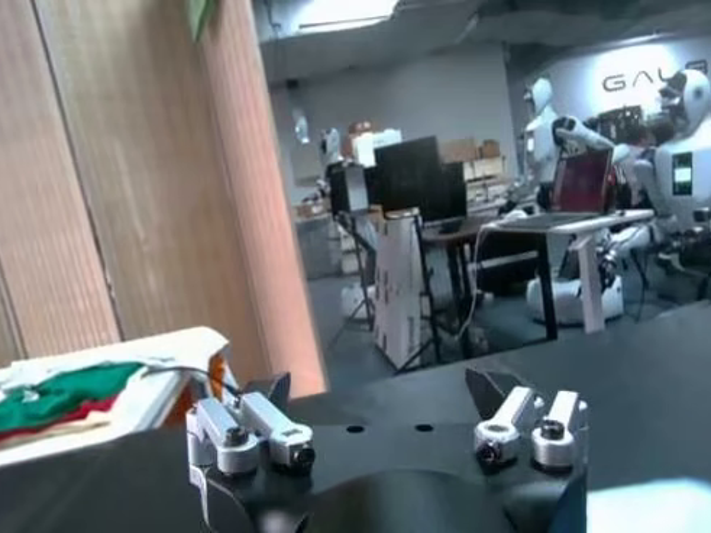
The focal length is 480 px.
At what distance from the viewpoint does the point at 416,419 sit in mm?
519

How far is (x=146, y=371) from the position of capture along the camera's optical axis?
34.35 inches

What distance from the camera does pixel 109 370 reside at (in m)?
0.82

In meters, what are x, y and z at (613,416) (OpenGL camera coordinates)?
(0.249, -0.145, -0.452)

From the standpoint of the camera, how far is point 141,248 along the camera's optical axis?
173.6 cm

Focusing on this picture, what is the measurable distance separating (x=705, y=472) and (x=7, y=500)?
665mm

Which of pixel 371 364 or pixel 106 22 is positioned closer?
pixel 106 22

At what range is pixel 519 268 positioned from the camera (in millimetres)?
4065

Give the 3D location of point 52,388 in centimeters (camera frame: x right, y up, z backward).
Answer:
(-46.7, -18.9, -73.3)

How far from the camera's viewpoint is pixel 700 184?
1.79 meters

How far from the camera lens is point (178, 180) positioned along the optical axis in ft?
5.89

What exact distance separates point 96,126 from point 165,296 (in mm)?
637

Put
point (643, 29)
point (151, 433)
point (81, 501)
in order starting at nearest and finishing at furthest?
1. point (81, 501)
2. point (151, 433)
3. point (643, 29)

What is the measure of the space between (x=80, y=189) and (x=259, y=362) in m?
0.94

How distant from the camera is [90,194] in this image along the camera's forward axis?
1639 millimetres

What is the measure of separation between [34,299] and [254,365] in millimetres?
877

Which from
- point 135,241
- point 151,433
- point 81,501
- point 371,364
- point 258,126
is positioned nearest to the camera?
point 81,501

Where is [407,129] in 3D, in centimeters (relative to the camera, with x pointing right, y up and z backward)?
(66.2, 173.2, -602.5)

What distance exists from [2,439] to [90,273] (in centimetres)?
115.1

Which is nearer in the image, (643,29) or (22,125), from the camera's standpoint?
(22,125)

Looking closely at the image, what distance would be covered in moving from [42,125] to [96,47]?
320 millimetres

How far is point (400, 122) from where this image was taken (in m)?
6.06

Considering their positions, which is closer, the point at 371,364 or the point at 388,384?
the point at 388,384
